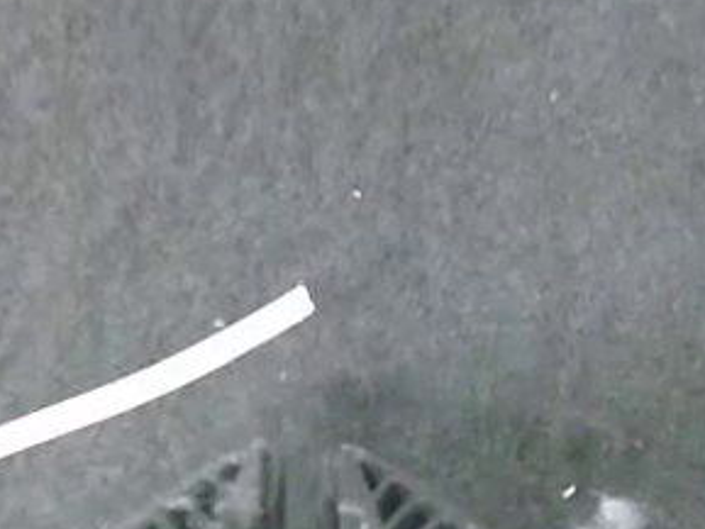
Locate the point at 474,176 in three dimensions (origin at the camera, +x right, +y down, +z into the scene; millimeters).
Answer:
(16, -11, 145)

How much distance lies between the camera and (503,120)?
145mm

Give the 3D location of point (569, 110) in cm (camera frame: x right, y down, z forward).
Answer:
(2.8, -2.0, 14.5)

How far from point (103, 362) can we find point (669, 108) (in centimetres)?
8.1

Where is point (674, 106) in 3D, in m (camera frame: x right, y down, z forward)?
(0.042, -0.021, 0.145)

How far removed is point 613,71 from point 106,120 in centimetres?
6.7

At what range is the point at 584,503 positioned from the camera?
140 mm

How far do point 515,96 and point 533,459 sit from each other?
0.156 feet

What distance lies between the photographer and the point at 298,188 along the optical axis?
0.14m

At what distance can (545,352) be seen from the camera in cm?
14.2

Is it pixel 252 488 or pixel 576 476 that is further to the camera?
pixel 576 476

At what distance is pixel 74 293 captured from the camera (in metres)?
0.14

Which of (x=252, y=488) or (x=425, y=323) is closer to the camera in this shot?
(x=252, y=488)

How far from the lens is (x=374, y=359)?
0.14 metres

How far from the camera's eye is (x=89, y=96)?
0.482 ft

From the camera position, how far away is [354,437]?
5.59 inches

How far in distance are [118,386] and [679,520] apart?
74 millimetres

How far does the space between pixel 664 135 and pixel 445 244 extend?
32 millimetres

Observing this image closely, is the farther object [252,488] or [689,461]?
[689,461]

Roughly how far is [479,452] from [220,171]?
0.05 m

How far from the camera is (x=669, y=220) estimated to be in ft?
0.47
